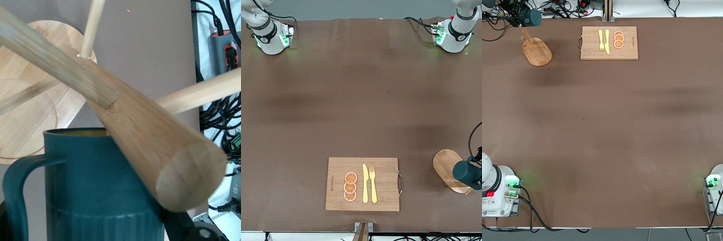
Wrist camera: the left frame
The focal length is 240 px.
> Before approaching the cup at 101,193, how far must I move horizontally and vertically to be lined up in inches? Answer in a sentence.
Lining the jaws up with the cup at 101,193 requires a translation of 0.3 in right and 1.2 in up.
